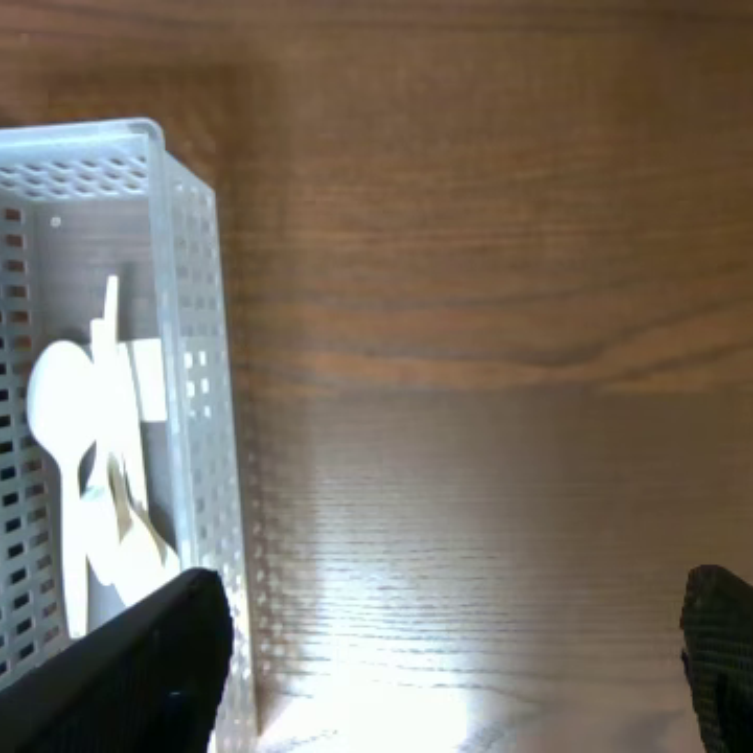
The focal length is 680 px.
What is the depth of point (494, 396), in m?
0.37
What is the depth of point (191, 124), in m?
0.37
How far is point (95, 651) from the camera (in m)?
0.07
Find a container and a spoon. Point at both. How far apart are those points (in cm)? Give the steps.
Container: pixel (28, 210), depth ~ 36.5 cm
Spoon: pixel (61, 396), depth ~ 36.8 cm
Difference in the image plane ~ 10.2 cm
Depth difference = 36.8 - 36.5 = 0.3 cm
Distance = sqrt(difference in the image plane**2 + depth difference**2) = sqrt(10.2**2 + 0.3**2) = 10.2 cm
